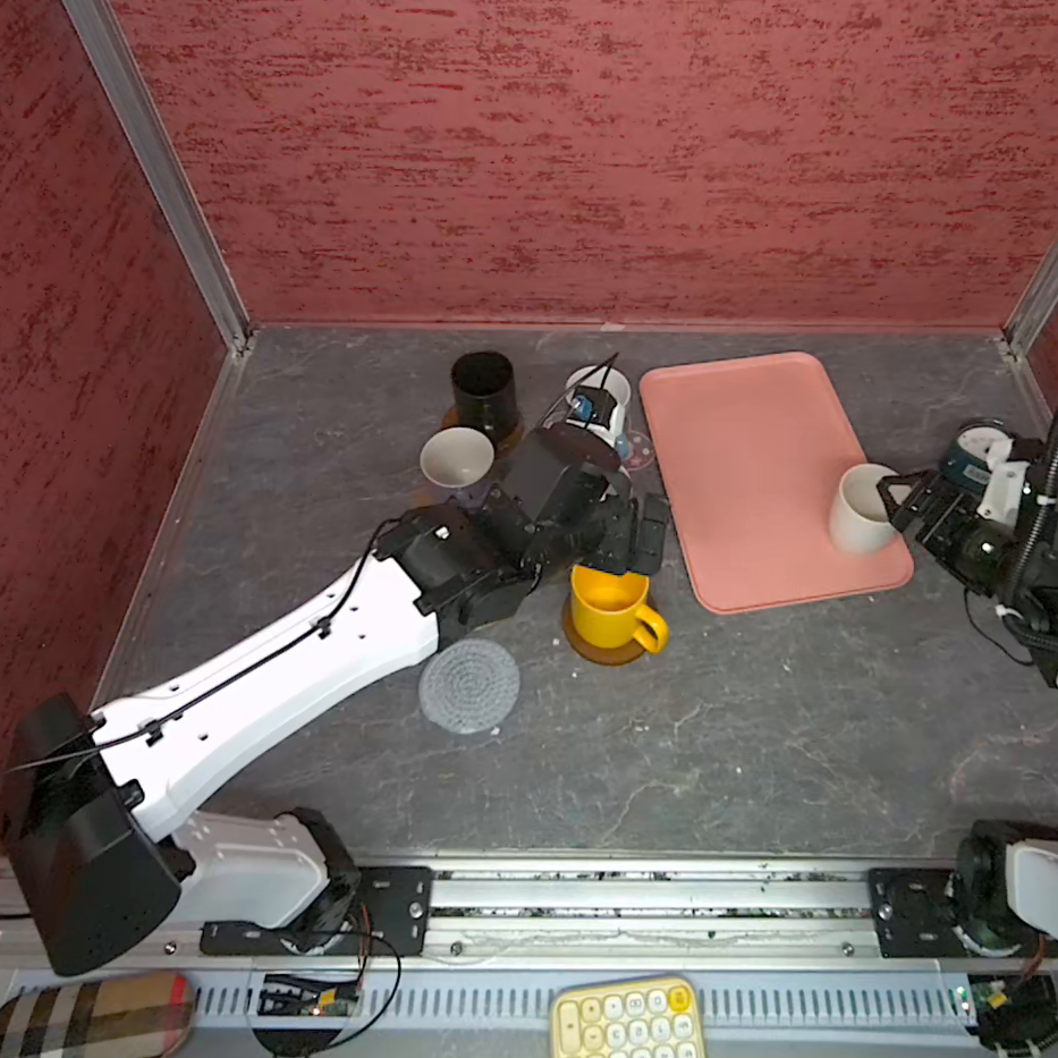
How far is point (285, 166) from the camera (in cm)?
105.3
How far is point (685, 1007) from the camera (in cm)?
70.1
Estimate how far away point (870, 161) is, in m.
1.04
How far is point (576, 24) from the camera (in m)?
0.91
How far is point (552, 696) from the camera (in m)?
0.90
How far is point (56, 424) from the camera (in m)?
0.86
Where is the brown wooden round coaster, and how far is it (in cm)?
(607, 656), 91.1 cm
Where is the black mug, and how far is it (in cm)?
(483, 382), 104.0 cm
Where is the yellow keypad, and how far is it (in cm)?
(637, 1024), 69.1 cm
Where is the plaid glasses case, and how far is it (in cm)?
(146, 1013), 68.7 cm
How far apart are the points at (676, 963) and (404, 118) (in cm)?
93.6
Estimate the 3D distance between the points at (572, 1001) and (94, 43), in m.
1.08
